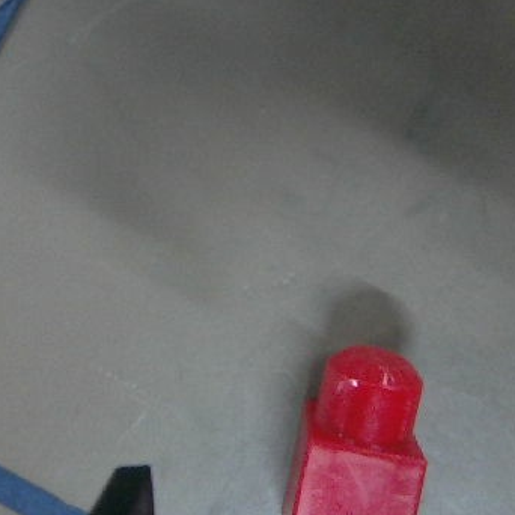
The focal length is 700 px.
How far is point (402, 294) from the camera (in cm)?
20.2
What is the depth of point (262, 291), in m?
0.201
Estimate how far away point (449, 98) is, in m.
0.198
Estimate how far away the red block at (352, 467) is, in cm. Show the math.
True size ≈ 3.2 cm
Edges: (296, 456), (422, 482)
Size in pixels = √((422 - 296)² + (482 - 456)²) = 129 px
Distance = focal length · true size / size in pixels = 700 · 3.2 / 129 = 17.4 cm
